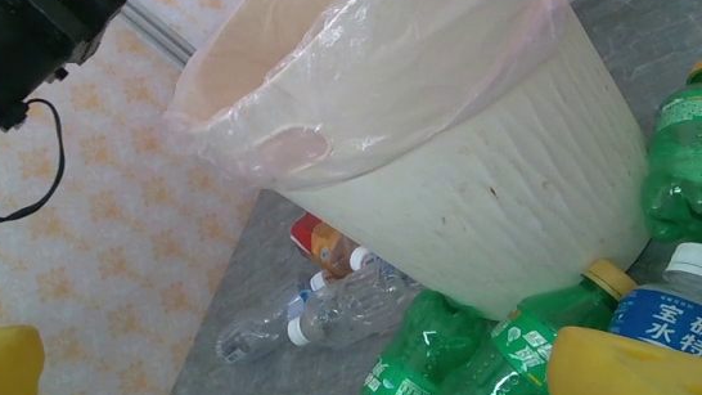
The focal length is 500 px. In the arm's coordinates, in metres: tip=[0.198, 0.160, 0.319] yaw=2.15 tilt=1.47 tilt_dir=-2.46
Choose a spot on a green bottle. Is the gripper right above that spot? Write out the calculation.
Green bottle: pixel (671, 188)
Spot straight below the gripper: below the image
Gap right in the image ≈ 0.085 m
Gap up in the image ≈ 0.192 m
Image right, in the arm's axes = (cos(yaw), sin(yaw)) = (cos(2.15), sin(2.15)) = (-0.547, 0.837)
Image up, in the arm's axes = (-sin(yaw), cos(yaw)) = (-0.837, -0.547)
Move = gap right × image right + gap up × image up = 0.085 × (-0.547, 0.837) + 0.192 × (-0.837, -0.547) = (-0.207, -0.034) m
Goal = tip + move = (0.198, 0.160) + (-0.207, -0.034) = (-0.009, 0.126) m
Distance to move = √((-0.207)² + (-0.034)²) = 0.210 m
Lined up (within 0.02 m)? 0.210 ≥ 0.02, so no
